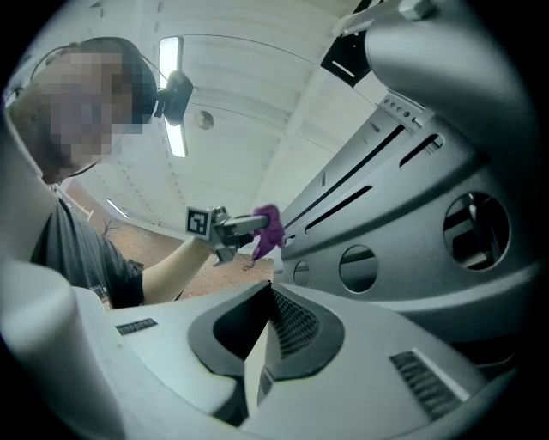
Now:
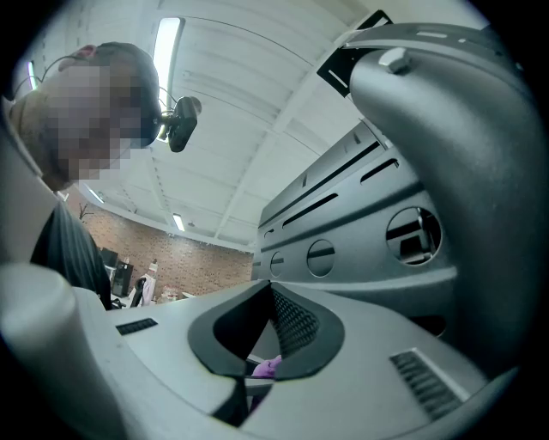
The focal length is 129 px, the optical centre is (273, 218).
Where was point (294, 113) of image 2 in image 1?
[304, 114]
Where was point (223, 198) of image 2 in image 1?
[243, 207]
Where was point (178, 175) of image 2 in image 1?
[198, 188]
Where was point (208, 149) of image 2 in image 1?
[224, 160]
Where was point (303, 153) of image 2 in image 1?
[318, 154]
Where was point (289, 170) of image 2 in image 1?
[306, 173]
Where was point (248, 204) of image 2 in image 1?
hidden
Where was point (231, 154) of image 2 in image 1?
[246, 163]
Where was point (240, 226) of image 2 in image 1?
hidden
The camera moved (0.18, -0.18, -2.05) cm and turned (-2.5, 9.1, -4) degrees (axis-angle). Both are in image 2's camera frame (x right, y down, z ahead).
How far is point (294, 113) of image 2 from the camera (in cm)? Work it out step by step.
In image 1: (304, 114)
Lens distortion: too large to triangulate
Depth by eye ≈ 100.4 cm
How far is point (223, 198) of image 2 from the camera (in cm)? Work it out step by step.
In image 1: (243, 207)
Lens distortion: small
Without the rotation = (243, 207) rotated by (2.5, -9.1, 4) degrees = (221, 198)
Disparity in x = 221 - 223 = -2 px, too small to triangulate
Depth by eye ≈ 241.9 cm
